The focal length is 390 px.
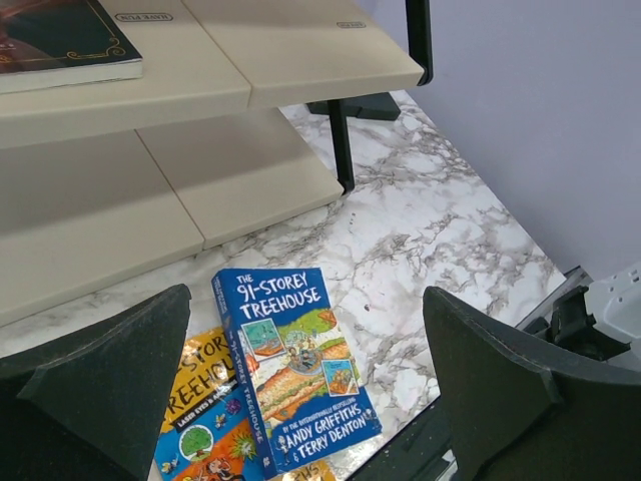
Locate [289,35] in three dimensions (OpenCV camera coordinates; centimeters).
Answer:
(-3.1, -19.4, 36.1)

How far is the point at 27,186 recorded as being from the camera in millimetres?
394

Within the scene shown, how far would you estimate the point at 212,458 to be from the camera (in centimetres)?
33.6

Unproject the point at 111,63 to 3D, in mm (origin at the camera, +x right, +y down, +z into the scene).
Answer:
(-126, -107, 230)

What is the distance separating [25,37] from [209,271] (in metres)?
0.282

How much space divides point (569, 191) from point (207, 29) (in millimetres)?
709

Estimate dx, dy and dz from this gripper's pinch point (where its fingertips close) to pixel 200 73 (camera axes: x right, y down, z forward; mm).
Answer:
(-80, -140, 127)

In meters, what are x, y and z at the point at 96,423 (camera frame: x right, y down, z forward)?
(-0.051, 0.040, 0.088)

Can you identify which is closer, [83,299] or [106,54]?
[106,54]

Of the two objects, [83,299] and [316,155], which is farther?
[316,155]

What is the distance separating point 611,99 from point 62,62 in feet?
2.548

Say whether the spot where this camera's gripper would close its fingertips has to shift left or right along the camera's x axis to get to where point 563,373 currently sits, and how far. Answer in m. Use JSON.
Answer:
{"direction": "right", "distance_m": 0.048}

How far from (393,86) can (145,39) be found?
0.796 feet

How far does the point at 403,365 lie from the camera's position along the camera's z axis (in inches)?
19.44

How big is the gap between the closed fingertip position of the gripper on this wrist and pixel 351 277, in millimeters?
391

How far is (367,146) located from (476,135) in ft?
0.914

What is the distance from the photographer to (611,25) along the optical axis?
0.623 metres

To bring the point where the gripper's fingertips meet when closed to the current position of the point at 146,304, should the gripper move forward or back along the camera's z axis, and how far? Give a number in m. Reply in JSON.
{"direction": "back", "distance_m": 0.028}

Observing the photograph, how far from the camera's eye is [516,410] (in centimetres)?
7.8

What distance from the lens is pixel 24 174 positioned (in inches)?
15.76

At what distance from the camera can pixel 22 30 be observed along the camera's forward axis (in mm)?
218

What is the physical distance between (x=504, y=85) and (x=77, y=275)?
79.0 cm

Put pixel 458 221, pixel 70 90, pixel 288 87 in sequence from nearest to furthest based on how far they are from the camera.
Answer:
pixel 70 90, pixel 288 87, pixel 458 221

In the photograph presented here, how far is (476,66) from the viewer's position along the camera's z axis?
0.795m

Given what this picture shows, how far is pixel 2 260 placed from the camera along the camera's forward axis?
347 mm

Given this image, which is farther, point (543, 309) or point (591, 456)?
point (543, 309)

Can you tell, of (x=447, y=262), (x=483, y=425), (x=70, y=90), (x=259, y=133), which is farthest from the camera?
(x=447, y=262)
